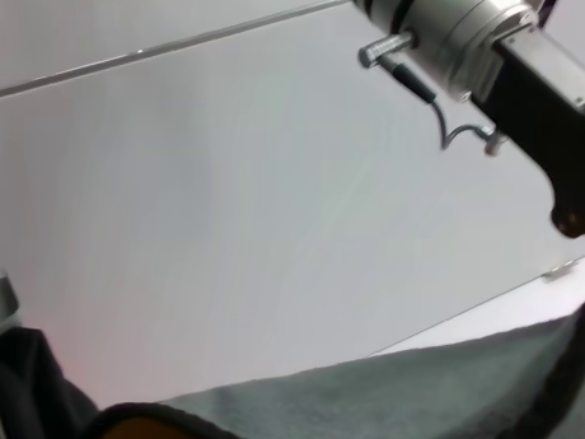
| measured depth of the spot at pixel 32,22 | 0.562 m |
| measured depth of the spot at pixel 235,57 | 0.649 m |
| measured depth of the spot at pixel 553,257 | 0.940 m |
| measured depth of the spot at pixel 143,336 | 0.722 m |
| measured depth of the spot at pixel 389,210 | 0.797 m |
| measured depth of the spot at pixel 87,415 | 0.530 m |
